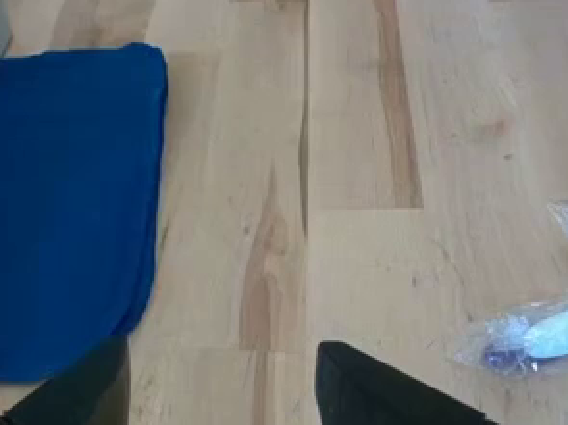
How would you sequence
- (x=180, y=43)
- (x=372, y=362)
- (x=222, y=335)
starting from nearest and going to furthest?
(x=372, y=362) < (x=222, y=335) < (x=180, y=43)

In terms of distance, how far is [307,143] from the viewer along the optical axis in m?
0.278

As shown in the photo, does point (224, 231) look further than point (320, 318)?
Yes

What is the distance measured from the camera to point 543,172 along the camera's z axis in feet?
0.855

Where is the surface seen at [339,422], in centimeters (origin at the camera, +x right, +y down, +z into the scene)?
(0.8, 3.2, 9.6)

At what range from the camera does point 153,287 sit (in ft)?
0.752

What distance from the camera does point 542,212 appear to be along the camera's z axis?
0.812ft

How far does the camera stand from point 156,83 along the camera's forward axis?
0.994 feet

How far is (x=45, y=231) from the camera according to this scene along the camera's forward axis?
0.246 m

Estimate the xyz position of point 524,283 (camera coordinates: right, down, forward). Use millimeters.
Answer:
(79, 25, 227)

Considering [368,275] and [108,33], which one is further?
[108,33]

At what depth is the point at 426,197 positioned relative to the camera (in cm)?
25.5

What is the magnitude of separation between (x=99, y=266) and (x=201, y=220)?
45 millimetres

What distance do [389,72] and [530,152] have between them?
0.074m

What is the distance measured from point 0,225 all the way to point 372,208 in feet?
0.501

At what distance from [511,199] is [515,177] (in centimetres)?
1.2

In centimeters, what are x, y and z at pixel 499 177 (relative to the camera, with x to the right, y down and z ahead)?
(8.1, -1.3, 25.9)

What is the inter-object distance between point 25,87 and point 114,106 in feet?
0.184

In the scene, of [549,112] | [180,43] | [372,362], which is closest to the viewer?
[372,362]

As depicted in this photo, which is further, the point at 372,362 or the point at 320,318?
the point at 320,318

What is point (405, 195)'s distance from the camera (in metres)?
0.256

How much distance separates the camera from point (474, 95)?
293 mm

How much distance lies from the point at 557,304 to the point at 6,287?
0.195 m
